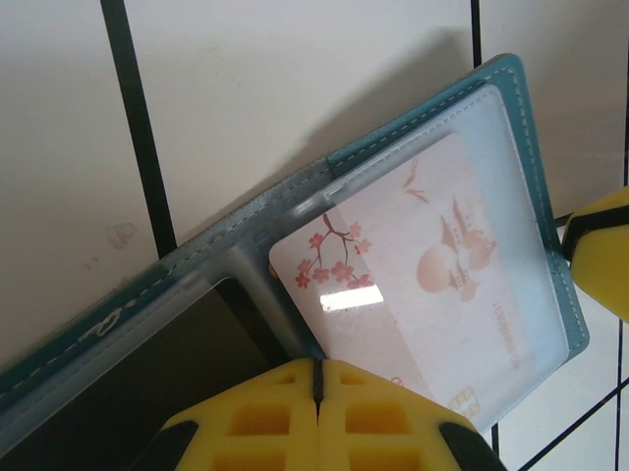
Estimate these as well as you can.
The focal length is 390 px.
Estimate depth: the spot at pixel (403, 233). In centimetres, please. about 9.2 centimetres
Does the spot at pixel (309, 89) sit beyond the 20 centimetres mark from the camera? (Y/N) N
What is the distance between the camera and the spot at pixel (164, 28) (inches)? about 2.9 inches
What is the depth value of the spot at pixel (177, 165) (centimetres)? about 7.9 centimetres
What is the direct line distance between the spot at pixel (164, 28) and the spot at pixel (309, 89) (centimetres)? about 3.3 centimetres
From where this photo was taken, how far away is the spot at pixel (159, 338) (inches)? about 2.9 inches
